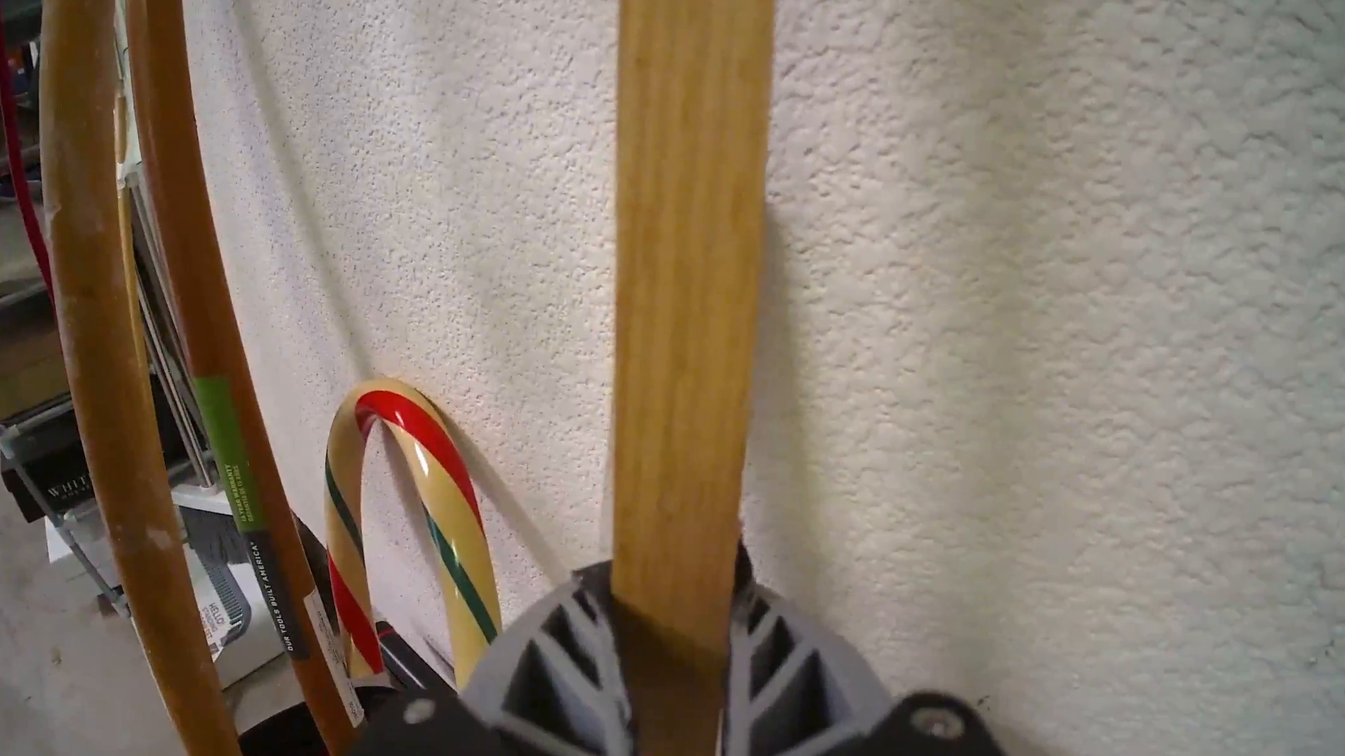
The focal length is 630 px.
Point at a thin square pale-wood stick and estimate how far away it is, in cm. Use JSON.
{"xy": [691, 191], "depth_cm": 8.9}
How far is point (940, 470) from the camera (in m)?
0.145
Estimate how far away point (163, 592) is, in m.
0.214
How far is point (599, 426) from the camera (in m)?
0.228
